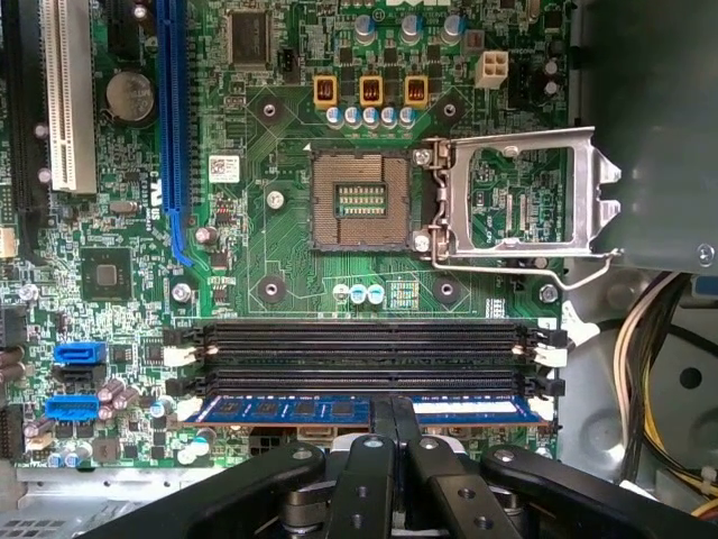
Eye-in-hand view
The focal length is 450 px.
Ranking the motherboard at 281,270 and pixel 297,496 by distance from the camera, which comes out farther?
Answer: motherboard at 281,270
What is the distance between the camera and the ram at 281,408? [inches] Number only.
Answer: 7.0
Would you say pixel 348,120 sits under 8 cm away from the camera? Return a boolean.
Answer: false
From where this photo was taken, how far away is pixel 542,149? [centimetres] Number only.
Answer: 18.4
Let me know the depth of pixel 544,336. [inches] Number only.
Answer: 7.0
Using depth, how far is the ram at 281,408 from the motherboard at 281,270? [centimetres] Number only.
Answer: 5.7
